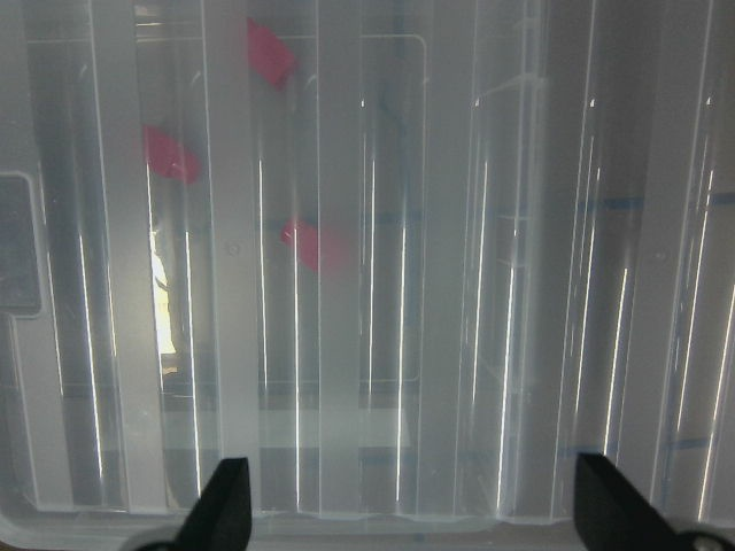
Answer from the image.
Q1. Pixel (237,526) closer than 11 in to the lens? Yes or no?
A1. Yes

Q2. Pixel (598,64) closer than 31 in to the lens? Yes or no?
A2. Yes

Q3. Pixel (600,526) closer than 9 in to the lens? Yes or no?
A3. Yes

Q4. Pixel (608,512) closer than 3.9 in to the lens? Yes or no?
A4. No

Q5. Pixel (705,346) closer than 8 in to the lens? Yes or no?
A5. No

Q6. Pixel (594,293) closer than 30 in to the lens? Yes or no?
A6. Yes

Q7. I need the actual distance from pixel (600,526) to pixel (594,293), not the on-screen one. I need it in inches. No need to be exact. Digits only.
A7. 16

